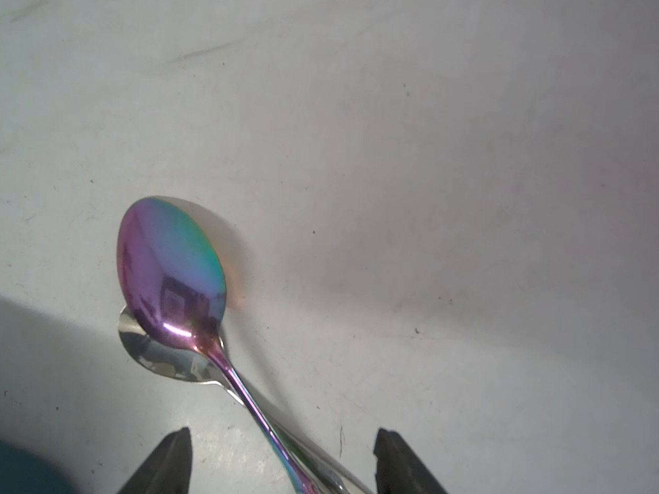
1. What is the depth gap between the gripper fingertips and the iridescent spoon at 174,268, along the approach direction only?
5.3 cm
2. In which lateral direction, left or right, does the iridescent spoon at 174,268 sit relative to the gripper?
left
